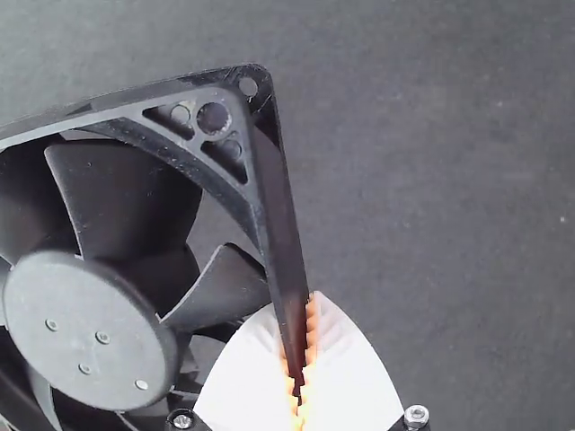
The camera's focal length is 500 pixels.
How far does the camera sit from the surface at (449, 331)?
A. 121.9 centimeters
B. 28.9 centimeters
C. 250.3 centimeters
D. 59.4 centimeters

B

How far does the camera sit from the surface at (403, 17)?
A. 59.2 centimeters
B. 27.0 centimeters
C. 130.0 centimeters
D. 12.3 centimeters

B

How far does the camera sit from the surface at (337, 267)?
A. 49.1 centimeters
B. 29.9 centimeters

B

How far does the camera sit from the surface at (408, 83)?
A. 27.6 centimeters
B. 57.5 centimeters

A

